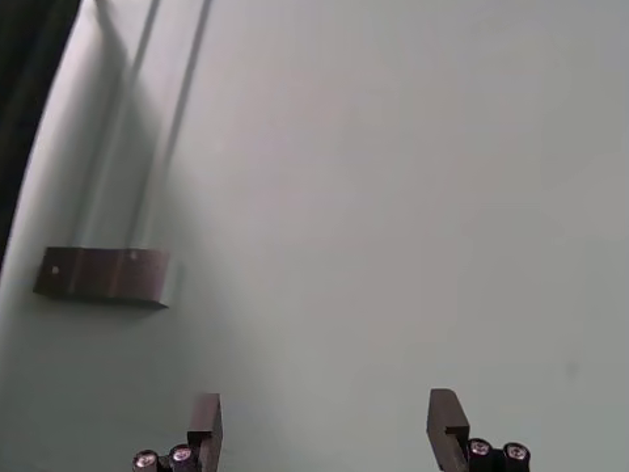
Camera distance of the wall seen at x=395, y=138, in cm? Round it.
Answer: About 82 cm.
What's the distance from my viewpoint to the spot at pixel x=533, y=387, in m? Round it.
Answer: Looks like 0.65 m.
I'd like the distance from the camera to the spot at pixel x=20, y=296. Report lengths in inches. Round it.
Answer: About 37 in from the camera.
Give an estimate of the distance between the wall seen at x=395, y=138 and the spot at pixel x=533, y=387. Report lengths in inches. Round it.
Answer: roughly 16 in
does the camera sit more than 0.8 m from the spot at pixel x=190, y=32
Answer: Yes
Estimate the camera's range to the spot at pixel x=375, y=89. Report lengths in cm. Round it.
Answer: About 86 cm from the camera.
